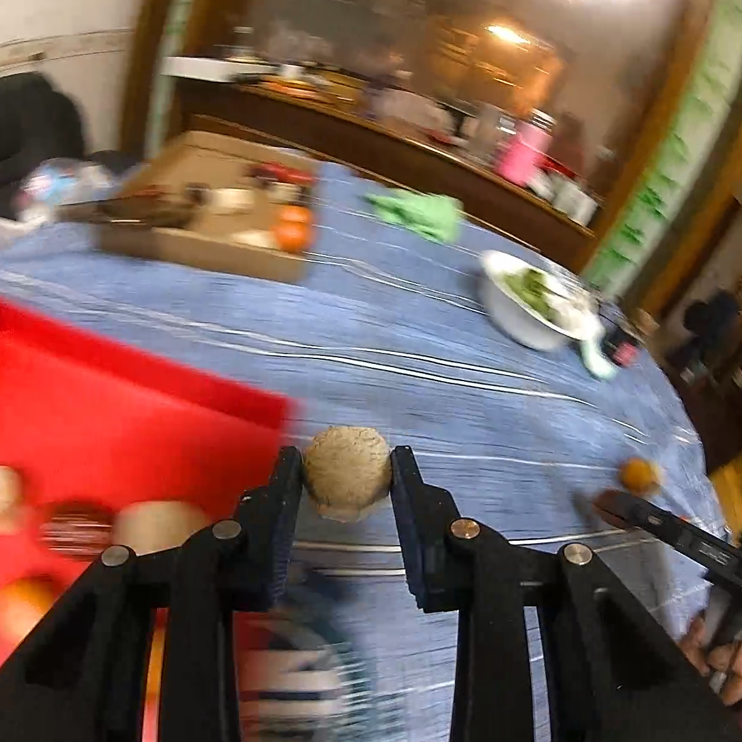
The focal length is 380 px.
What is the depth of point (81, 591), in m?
0.05
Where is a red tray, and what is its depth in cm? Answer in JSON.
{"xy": [115, 375], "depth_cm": 20.1}
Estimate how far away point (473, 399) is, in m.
0.30
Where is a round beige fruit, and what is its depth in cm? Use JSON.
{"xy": [345, 471], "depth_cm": 11.2}
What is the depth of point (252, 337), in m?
0.27
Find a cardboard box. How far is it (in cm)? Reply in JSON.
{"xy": [224, 210], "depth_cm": 37.0}
